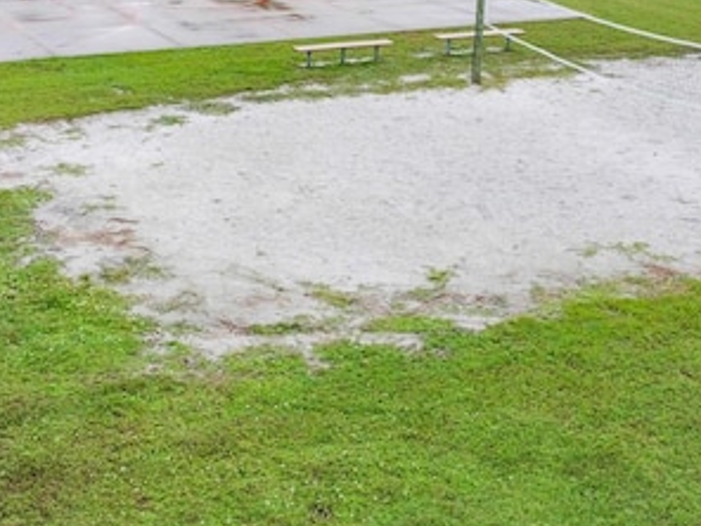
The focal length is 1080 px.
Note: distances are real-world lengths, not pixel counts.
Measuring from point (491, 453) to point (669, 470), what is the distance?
1.19 meters

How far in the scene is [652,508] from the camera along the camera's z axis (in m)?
6.93

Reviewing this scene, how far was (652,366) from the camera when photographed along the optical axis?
8775mm

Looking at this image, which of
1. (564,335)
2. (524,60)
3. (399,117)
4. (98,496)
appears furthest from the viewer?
(524,60)

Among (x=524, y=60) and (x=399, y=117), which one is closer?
(x=399, y=117)

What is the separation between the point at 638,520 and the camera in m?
6.81

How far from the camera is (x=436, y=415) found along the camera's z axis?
7978 millimetres

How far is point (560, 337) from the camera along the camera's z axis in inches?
362

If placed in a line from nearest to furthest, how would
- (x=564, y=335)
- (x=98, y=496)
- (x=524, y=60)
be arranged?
(x=98, y=496), (x=564, y=335), (x=524, y=60)

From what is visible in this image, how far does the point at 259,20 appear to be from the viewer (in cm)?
2289

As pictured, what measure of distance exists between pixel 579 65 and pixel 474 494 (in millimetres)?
13340

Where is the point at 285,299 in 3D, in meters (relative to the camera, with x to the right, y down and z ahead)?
(-0.59, 0.32, 9.82)

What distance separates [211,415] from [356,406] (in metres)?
1.06

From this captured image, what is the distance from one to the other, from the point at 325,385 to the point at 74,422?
1.86 metres

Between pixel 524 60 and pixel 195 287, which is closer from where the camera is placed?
pixel 195 287

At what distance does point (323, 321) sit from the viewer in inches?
372

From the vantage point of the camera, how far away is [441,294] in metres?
10.0

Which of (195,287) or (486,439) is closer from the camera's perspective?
(486,439)

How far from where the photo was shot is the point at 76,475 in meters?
7.17

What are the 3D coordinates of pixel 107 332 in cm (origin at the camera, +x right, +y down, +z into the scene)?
(-201, 57, 909)

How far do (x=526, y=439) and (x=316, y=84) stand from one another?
1078 cm

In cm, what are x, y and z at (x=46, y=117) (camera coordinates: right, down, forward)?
(-434, -208, 1539)

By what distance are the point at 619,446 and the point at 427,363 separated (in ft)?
5.77
